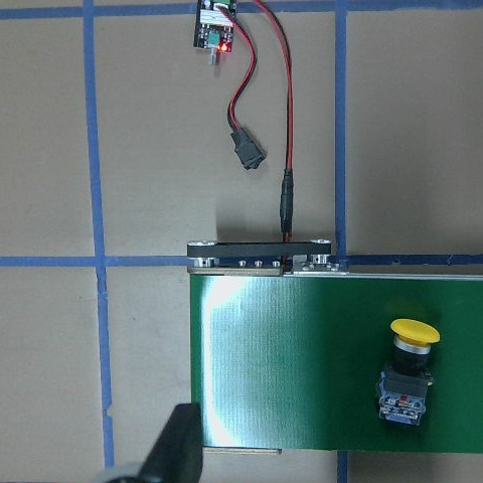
### How much approach distance remains between the fingertips and the yellow button @ (414, 332), in cm? Just the number.
21.5

### So if I just push forward from here, do I pass within 4.5 cm of the yellow button @ (414, 332)? (yes/no)
No.

